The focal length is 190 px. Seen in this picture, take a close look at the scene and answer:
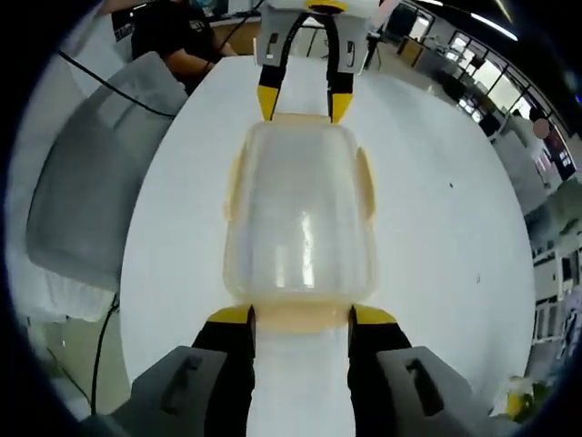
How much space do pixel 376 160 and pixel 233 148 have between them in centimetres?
24.0

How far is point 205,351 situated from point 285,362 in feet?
0.529

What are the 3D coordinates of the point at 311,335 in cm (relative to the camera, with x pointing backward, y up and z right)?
(-19.2, -13.0, 1.5)

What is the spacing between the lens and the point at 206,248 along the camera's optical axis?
0.709 ft

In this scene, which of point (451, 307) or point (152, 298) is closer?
point (152, 298)

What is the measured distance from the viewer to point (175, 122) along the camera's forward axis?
0.966 feet

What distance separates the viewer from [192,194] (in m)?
0.240

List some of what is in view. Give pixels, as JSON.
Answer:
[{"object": "grey chair", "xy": [82, 200]}, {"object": "container", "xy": [300, 214]}]

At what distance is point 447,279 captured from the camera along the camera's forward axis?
0.234 meters

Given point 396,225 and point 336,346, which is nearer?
point 336,346

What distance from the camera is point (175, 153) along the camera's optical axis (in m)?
0.264

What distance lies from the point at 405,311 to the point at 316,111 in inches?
14.76

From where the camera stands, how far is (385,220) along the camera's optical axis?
258mm

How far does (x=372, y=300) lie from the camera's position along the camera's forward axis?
8.40 inches

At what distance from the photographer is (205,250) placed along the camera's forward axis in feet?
0.704

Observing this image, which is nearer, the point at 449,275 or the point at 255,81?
the point at 449,275

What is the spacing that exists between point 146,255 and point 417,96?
842 millimetres

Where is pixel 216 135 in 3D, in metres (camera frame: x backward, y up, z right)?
(-0.286, 0.148, -0.140)
